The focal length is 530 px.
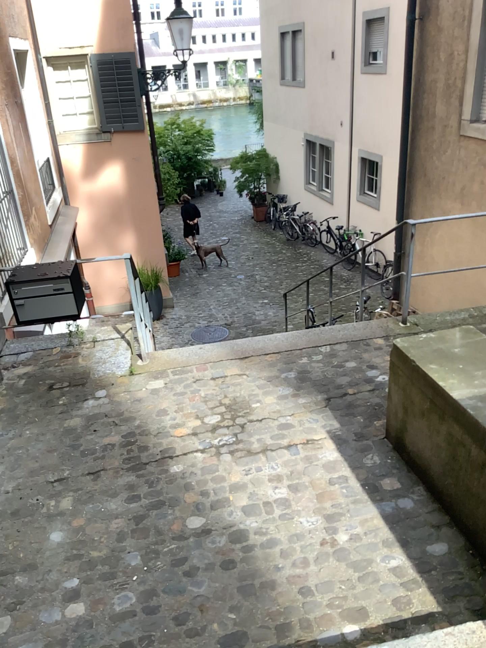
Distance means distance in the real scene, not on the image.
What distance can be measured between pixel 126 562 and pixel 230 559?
49 cm

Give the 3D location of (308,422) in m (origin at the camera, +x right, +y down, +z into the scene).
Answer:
(0.43, 0.67, 3.40)

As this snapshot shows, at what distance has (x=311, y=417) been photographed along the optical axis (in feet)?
11.3

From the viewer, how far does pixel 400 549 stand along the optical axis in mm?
2488

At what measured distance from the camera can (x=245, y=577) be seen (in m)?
2.41

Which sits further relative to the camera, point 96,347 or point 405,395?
point 96,347

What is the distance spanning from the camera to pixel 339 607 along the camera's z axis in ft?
7.36

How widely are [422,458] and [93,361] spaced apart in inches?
102

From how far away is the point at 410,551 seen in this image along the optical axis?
8.11ft

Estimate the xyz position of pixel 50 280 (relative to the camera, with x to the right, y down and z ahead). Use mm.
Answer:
(-1272, -239, 3553)

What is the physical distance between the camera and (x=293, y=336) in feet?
14.6

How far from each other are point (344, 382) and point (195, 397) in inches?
42.0

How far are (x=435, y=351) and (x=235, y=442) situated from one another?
1295 millimetres

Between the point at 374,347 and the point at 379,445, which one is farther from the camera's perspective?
the point at 374,347

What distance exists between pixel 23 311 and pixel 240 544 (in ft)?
6.93

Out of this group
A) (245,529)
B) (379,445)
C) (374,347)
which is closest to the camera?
(245,529)

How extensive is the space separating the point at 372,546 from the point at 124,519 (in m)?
1.25

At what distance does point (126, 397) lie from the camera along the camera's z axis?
3.79m

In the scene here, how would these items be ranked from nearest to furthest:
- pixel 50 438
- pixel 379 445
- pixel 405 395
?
pixel 405 395
pixel 379 445
pixel 50 438

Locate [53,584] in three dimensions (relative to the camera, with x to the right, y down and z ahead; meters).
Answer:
(-0.86, 1.22, 2.43)

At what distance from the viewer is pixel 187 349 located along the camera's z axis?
437 centimetres

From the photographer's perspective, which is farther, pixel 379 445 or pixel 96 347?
pixel 96 347

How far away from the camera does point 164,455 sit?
10.5ft
